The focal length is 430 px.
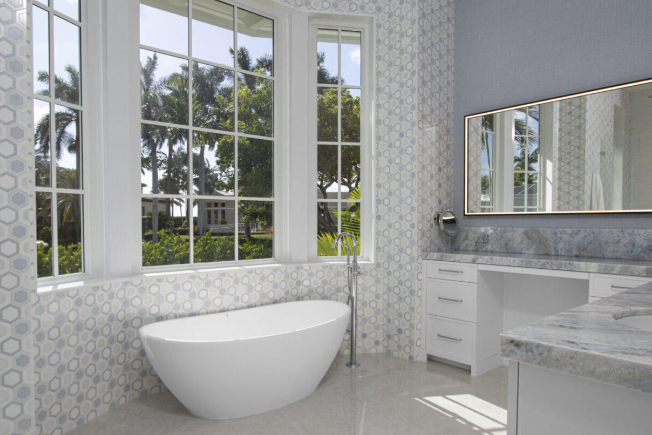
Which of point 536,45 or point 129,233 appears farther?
point 536,45

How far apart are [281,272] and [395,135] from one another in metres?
1.37

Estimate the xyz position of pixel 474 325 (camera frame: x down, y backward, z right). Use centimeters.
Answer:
(74, -296, 101)

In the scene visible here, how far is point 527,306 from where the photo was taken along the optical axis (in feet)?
10.2

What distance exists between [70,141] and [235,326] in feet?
4.70

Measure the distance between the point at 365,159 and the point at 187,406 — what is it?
2.26 metres

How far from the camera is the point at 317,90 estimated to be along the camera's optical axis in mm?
3455

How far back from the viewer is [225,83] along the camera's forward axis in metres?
3.07

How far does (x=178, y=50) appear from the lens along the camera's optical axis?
284cm

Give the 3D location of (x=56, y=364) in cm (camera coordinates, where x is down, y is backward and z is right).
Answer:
(72, -199, -132)

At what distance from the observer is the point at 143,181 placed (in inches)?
104

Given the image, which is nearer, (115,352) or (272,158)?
(115,352)

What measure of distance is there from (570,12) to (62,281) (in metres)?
3.50

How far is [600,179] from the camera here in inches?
109

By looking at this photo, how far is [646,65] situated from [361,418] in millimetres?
2611

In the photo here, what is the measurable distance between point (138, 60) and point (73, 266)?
1.30 m

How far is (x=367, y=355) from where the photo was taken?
336 centimetres

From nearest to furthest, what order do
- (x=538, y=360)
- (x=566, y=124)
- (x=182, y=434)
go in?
(x=538, y=360)
(x=182, y=434)
(x=566, y=124)

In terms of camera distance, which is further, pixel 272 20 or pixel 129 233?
pixel 272 20

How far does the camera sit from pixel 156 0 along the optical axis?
2751 mm

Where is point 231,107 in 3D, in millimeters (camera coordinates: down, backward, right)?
(-782, -3084, -686)

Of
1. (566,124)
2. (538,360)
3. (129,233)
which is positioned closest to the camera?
(538,360)

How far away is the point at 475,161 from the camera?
3403 millimetres
